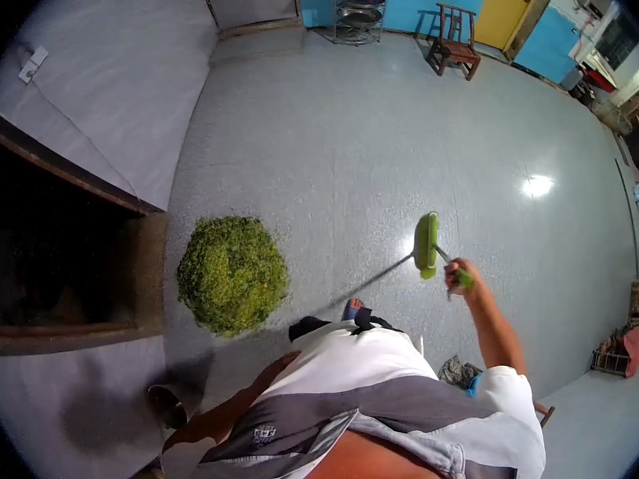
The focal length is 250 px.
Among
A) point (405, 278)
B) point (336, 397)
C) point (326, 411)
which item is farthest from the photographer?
point (405, 278)

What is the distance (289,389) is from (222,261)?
1.07 metres

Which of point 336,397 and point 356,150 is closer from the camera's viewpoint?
point 336,397

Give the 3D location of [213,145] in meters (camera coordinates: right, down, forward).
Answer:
(-0.812, -0.716, 1.652)

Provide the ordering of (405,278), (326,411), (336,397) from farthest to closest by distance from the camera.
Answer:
1. (405,278)
2. (336,397)
3. (326,411)

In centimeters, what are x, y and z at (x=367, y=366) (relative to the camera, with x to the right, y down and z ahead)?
(6.5, 17.7, 30.5)

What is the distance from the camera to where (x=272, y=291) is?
1.42m

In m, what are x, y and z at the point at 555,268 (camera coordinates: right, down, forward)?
(2.025, 0.241, 1.365)

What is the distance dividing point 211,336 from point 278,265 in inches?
26.06

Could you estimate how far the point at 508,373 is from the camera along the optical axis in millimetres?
253

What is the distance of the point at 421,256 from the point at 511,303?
0.87 m

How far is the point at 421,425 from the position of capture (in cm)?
16.9

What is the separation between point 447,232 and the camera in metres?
1.42

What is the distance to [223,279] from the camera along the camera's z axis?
124.1cm

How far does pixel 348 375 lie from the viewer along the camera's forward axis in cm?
28.5

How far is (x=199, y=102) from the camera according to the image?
5.774 ft

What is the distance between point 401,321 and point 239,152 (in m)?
1.56

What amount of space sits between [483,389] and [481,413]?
0.10 meters

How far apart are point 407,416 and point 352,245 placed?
1.29 meters

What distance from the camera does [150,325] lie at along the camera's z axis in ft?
4.70

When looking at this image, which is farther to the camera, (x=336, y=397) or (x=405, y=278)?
(x=405, y=278)

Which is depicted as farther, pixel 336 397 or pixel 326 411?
pixel 336 397

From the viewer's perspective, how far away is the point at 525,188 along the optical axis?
150.3cm
